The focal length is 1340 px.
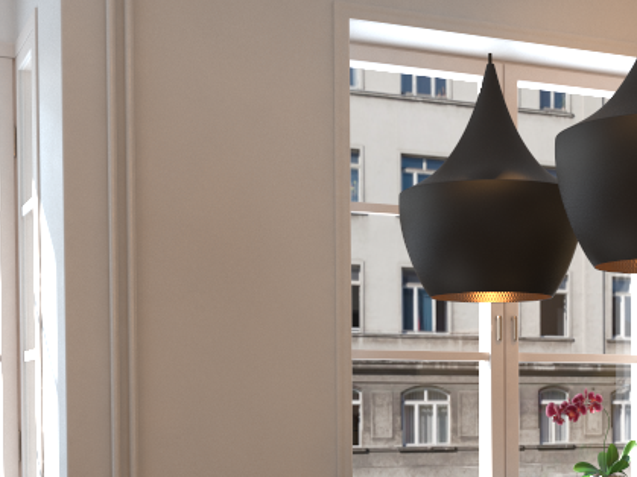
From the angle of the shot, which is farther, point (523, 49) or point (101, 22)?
point (523, 49)

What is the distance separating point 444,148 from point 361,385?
9904 millimetres

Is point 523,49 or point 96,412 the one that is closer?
point 96,412

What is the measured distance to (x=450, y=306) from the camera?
2073 inches

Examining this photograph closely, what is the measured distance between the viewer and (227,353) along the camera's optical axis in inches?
175

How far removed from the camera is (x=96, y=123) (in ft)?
14.5

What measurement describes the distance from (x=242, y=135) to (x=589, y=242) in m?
2.38

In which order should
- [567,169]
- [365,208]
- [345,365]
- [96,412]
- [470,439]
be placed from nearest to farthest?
[567,169], [96,412], [345,365], [365,208], [470,439]

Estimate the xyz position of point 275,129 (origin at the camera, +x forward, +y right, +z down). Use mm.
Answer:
(4606, -134, -351)

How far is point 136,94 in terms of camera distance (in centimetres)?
446

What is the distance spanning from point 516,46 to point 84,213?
1704mm

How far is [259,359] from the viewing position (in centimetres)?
449

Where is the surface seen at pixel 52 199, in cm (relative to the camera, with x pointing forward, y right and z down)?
(453, -85, -11)

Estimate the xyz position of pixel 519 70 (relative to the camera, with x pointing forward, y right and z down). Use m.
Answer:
(5.22, 0.77, -0.63)

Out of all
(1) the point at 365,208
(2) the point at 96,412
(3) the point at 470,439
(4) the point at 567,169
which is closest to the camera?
(4) the point at 567,169

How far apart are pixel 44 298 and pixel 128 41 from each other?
90cm

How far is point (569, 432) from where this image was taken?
5174 cm

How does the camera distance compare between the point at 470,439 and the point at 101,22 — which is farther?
the point at 470,439

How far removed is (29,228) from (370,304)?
1517 inches

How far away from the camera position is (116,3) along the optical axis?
176 inches

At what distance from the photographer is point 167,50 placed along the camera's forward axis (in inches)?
178

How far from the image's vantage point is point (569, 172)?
2.31 meters

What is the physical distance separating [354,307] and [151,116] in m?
48.3
